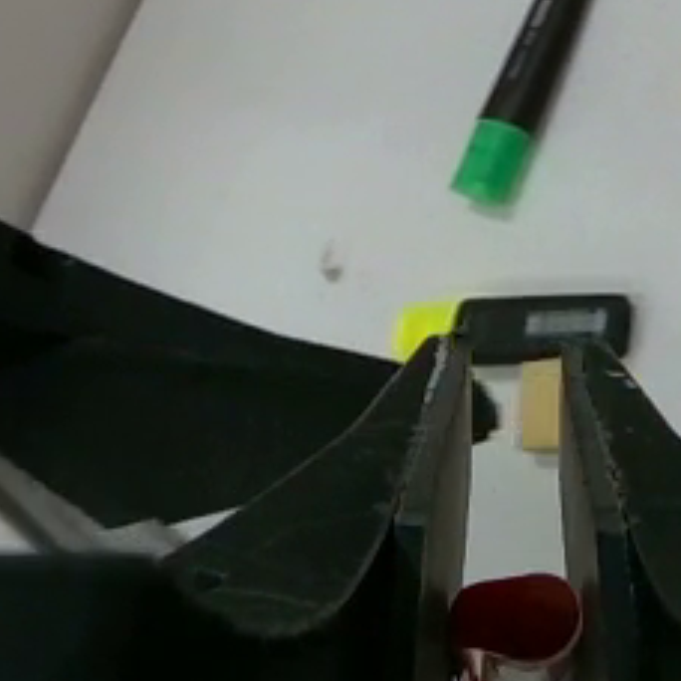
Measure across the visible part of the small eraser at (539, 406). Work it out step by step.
Physical size ≈ 3.3 cm
Endpoints: (539, 359), (539, 452)
Apparent size = 452 − 359 = 93 px
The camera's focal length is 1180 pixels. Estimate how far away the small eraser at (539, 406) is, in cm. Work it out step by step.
Distance from the camera = focal length × physical size ÷ apparent size = 1180 × 3.3 ÷ 93 = 41.9 cm
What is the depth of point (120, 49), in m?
0.745
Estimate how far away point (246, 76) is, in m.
0.642
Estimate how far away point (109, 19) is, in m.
0.753
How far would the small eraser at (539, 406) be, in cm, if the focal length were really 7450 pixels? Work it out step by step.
Distance from the camera = focal length × physical size ÷ apparent size = 7450 × 3.3 ÷ 93 = 264.4 cm
